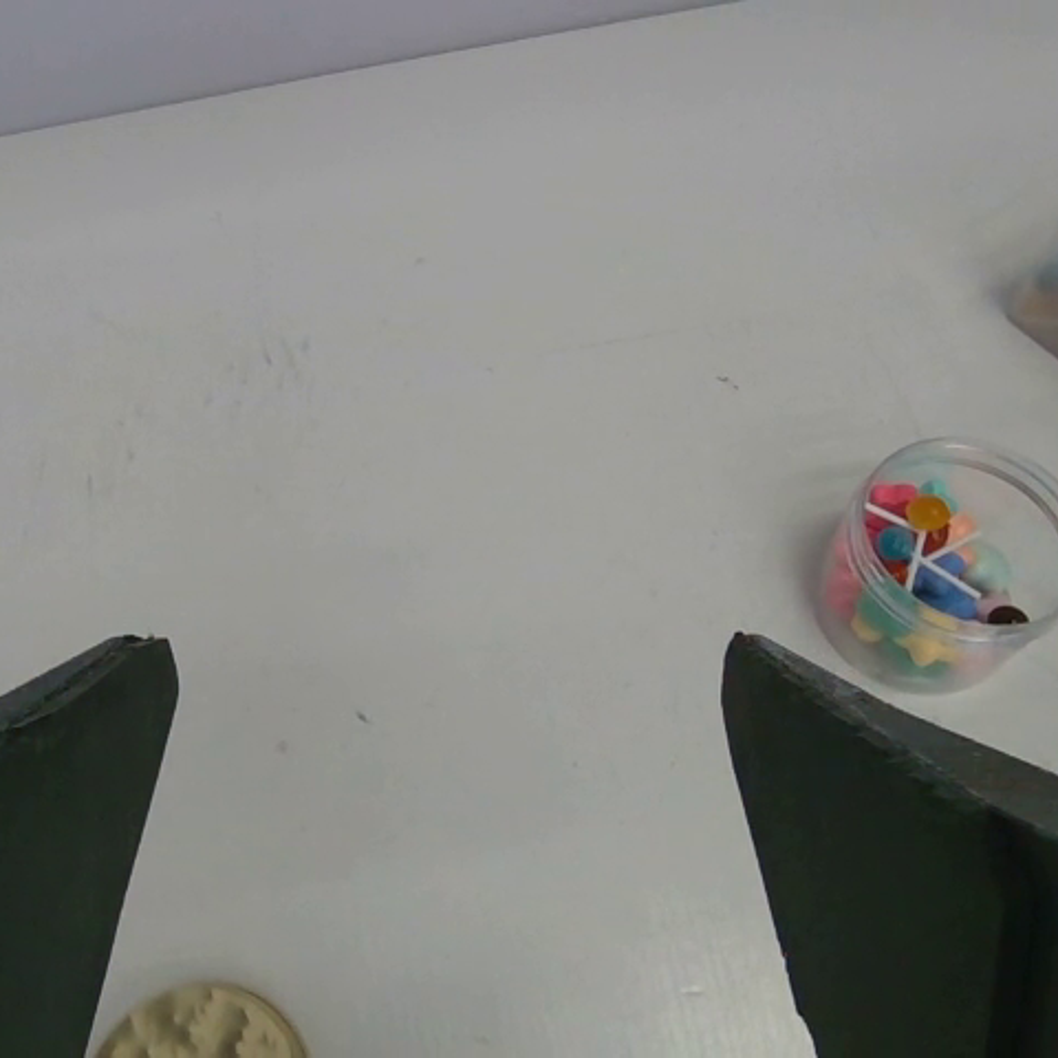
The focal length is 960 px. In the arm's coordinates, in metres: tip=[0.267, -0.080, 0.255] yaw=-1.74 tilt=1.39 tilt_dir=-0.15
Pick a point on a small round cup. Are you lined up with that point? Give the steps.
Small round cup: pixel (999, 567)
Going straight down, the gripper lands at: (499, 900)
Offset right in the picture: about 0.197 m
Offset up in the picture: about 0.115 m
Picture right, in the arm's axes = (cos(yaw), sin(yaw)) = (cos(-1.74), sin(-1.74)) = (-0.168, -0.986)
Picture up, in the arm's axes = (-sin(yaw), cos(yaw)) = (0.986, -0.168)
Move = offset right * picture right + offset up * picture up = 0.197 * (-0.168, -0.986) + 0.115 * (0.986, -0.168) = (0.080, -0.214) m
Target = tip + move = (0.267, -0.080) + (0.080, -0.214) = (0.347, -0.294) m
Distance to move = sqrt(0.080^2 + (-0.214)^2) = 0.228 m
Lined up (within 0.02 m)? 0.228 >= 0.02, so no
